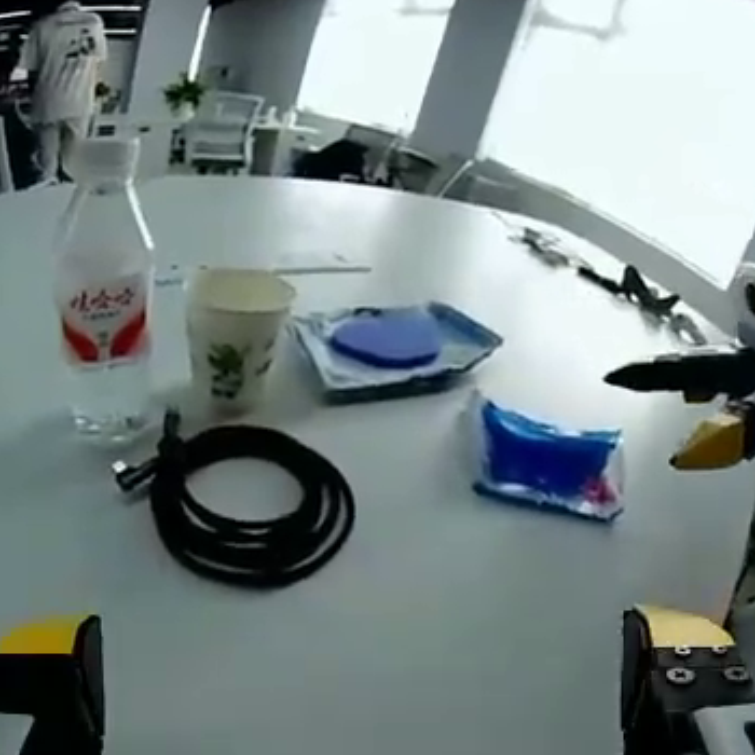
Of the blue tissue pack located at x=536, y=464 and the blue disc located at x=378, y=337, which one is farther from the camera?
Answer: the blue disc
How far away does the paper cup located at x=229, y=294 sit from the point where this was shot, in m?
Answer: 0.295 m
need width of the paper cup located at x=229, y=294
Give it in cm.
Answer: 5.7 cm
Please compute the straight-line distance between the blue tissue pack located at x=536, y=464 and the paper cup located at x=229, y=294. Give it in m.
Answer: 0.251 m
